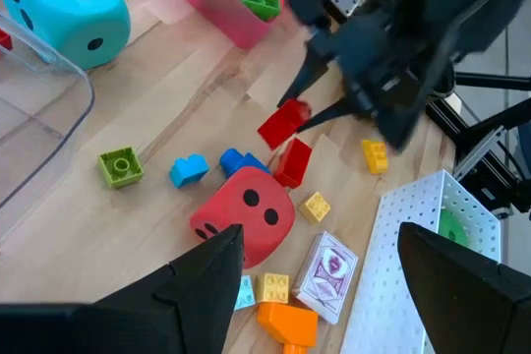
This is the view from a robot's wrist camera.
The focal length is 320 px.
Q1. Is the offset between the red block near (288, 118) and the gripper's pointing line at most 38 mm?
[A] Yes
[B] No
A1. [A]

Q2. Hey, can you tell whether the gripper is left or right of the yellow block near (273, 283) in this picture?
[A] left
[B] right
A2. [B]

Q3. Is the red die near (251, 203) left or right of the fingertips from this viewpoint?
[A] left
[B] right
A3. [A]

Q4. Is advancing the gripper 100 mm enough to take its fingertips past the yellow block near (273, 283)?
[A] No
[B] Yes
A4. [A]

